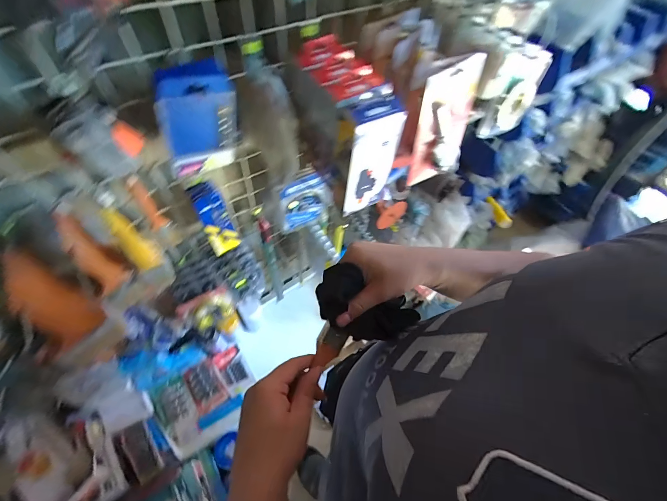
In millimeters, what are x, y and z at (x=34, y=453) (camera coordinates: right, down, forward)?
(-659, 447, 671)

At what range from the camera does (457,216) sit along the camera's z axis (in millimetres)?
1072

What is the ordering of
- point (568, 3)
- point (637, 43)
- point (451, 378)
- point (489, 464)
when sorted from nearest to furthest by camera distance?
point (489, 464), point (451, 378), point (568, 3), point (637, 43)

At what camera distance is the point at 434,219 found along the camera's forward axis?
105.0cm

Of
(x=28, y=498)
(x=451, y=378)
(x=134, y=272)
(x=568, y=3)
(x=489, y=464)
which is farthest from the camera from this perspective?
(x=28, y=498)

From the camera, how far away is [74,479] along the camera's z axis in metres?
0.70

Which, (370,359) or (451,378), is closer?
(451,378)

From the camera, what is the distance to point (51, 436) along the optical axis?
69.7 centimetres

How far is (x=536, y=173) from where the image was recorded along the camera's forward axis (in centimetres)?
125.1

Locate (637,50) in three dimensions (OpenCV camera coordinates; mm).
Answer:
(856, -562, 858)

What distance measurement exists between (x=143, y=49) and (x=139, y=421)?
0.91m

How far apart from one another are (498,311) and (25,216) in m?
0.60

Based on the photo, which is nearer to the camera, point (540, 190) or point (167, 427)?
point (167, 427)

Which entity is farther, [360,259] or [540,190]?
[540,190]

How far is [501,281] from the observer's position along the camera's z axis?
28.7cm

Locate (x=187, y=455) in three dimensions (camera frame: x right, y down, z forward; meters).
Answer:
(-0.415, 0.583, 0.868)

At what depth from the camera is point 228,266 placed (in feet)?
2.32

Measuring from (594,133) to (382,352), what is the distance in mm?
1445

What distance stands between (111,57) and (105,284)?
325mm

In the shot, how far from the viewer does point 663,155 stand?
1184mm

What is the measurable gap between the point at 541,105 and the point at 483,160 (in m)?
0.19

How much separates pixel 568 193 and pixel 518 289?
1.56 metres

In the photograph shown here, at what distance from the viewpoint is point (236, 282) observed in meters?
0.71
